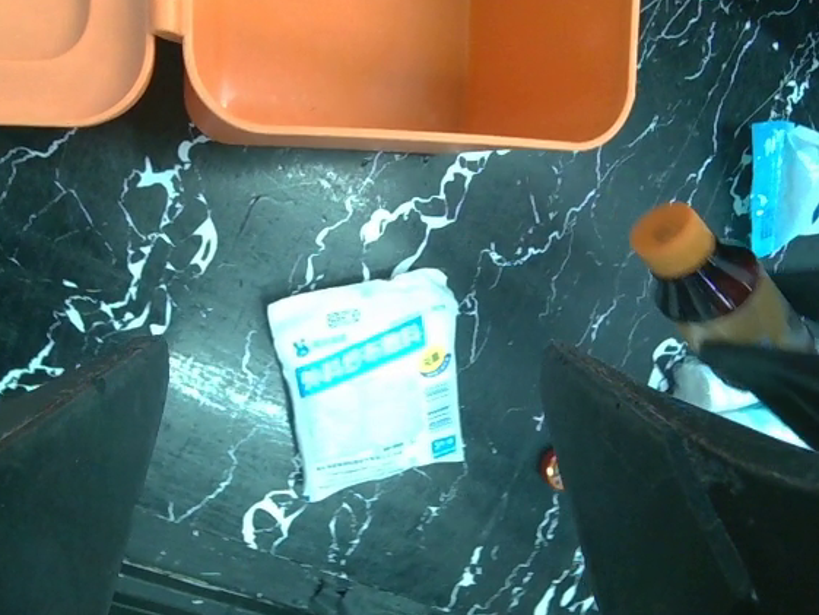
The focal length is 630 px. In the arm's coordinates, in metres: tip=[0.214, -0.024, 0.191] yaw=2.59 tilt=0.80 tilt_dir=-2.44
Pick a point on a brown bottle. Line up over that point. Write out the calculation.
Brown bottle: pixel (718, 295)
Where the gripper would land: (244, 271)
Gap right in the image: about 0.178 m
Gap up in the image: about -0.002 m
Image right, in the arm's axes = (cos(yaw), sin(yaw)) = (cos(2.59), sin(2.59)) = (-0.852, 0.524)
Image up, in the arm's axes = (-sin(yaw), cos(yaw)) = (-0.524, -0.852)
Move = gap right * image right + gap up * image up = 0.178 * (-0.852, 0.524) + (-0.002) * (-0.524, -0.852) = (-0.151, 0.095) m
Target = tip + move = (0.214, -0.024) + (-0.151, 0.095) = (0.063, 0.071) m
Distance to move = sqrt((-0.151)^2 + 0.095^2) = 0.178 m
Lined up already (within 0.02 m)? 0.178 >= 0.02, so no
